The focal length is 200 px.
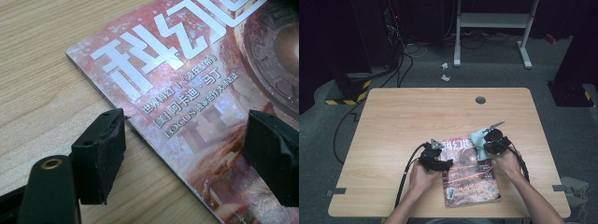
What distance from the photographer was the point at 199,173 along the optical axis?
0.098 meters

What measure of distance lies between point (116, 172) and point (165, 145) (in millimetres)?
31

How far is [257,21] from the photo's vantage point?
5.08 inches

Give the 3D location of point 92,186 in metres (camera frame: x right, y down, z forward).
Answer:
(-0.019, 0.024, 0.068)

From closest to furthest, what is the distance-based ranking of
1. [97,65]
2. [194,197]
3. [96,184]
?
[96,184] < [194,197] < [97,65]

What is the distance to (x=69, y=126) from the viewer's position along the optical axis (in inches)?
4.36

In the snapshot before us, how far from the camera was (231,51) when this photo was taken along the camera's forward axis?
0.127 meters

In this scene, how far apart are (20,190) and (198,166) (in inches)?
2.86

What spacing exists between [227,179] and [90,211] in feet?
0.217

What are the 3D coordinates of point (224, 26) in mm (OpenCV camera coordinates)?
(51, -58, 134)

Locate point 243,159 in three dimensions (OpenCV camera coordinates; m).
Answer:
(0.043, 0.022, 0.089)

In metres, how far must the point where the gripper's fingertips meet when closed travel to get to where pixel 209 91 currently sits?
0.026

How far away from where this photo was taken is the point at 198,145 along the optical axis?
104mm

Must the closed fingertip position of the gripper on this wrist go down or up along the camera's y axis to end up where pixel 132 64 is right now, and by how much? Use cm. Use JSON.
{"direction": "up", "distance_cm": 3.6}

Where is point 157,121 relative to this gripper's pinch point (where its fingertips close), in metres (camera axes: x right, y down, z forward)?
(-0.014, -0.003, -0.004)

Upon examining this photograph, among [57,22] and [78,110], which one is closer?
[78,110]

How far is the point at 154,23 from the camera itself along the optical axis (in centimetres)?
13.5

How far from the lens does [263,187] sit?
0.084 m

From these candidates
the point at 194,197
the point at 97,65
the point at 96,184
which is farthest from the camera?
the point at 97,65

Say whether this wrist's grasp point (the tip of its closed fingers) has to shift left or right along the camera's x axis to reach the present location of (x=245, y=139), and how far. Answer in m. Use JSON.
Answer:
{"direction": "right", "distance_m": 0.024}

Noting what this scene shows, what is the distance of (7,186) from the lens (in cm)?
9.9

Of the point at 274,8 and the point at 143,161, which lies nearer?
the point at 143,161

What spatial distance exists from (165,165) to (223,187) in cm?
3.0

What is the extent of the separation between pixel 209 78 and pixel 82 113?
7.5 cm

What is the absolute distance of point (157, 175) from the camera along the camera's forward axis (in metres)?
0.101

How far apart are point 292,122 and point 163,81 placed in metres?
0.071
